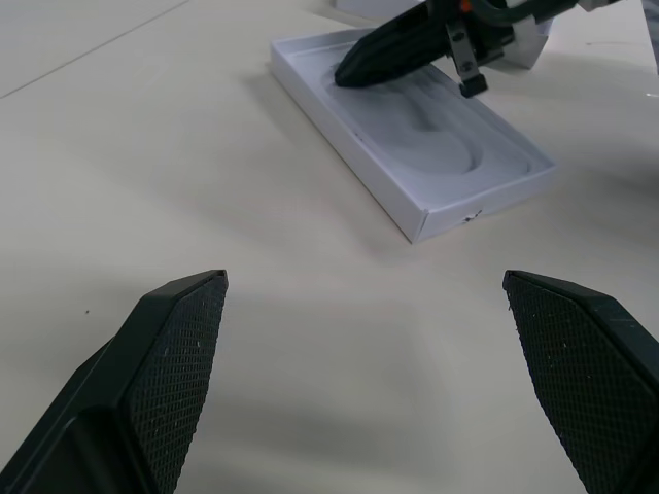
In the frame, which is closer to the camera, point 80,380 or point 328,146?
point 80,380

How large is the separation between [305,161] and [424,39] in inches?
3.74

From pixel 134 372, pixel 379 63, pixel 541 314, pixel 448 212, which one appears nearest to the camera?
pixel 134 372

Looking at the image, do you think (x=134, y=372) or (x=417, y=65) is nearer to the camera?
(x=134, y=372)

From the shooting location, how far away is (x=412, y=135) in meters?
0.23

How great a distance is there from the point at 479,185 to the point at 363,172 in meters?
0.06

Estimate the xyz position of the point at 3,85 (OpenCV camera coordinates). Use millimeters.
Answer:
(-187, -93, 228)

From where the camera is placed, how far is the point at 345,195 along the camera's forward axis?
0.20 m

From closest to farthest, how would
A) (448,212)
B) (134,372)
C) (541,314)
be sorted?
(134,372)
(541,314)
(448,212)

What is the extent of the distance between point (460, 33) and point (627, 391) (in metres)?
0.20

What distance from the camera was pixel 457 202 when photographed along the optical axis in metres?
0.18

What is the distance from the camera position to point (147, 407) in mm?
60

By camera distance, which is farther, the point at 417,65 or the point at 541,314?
the point at 417,65

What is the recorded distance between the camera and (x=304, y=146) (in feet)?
0.73

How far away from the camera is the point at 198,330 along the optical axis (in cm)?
8.1

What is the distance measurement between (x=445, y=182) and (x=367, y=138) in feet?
0.15

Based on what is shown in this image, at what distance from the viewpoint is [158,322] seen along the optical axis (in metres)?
0.07

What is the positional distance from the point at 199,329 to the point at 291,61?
22.5 cm

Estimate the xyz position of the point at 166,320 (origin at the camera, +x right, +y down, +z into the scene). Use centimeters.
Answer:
(-2.8, 1.2, 6.8)

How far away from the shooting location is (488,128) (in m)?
0.24

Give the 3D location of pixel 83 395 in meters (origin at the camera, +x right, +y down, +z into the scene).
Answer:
(-0.035, 0.021, 0.056)

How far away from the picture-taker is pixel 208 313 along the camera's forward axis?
8.9 cm

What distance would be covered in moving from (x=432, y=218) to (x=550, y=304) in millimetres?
99
